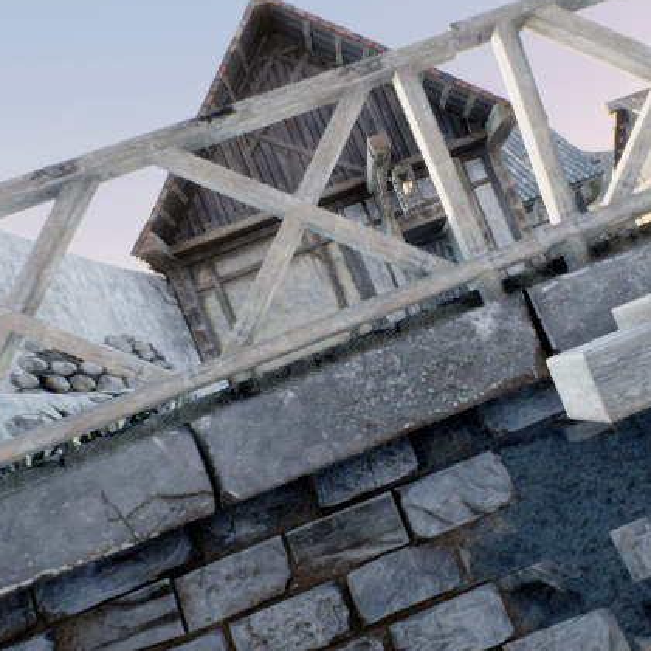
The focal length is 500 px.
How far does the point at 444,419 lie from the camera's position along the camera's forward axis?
2.10 m

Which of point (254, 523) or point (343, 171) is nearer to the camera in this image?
point (254, 523)

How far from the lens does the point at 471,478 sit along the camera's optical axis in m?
2.01

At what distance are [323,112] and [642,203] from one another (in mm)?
7160

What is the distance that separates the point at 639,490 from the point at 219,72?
796 cm

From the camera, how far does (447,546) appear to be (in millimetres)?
1941

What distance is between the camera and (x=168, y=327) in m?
8.25

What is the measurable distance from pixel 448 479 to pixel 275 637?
958 millimetres

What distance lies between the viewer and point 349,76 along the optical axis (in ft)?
7.22

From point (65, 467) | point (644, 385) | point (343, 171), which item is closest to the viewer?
point (644, 385)

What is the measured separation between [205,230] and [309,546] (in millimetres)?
6952

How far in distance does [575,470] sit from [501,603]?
2.09ft

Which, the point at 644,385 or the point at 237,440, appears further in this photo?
the point at 237,440

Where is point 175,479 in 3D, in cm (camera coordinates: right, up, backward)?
(-57, -61, -195)

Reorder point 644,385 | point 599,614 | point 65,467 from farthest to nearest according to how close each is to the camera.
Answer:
point 65,467 > point 599,614 > point 644,385

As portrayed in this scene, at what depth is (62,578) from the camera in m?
2.13

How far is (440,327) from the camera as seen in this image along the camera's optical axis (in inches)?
77.3

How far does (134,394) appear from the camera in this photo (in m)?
2.08

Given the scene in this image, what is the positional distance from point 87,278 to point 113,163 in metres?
5.15

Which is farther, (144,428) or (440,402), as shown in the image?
(144,428)

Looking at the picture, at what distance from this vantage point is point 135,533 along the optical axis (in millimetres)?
1935

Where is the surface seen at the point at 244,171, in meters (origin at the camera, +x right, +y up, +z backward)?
(-1.22, 2.40, -8.41)

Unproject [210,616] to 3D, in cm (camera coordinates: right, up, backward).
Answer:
(-47, -120, -199)
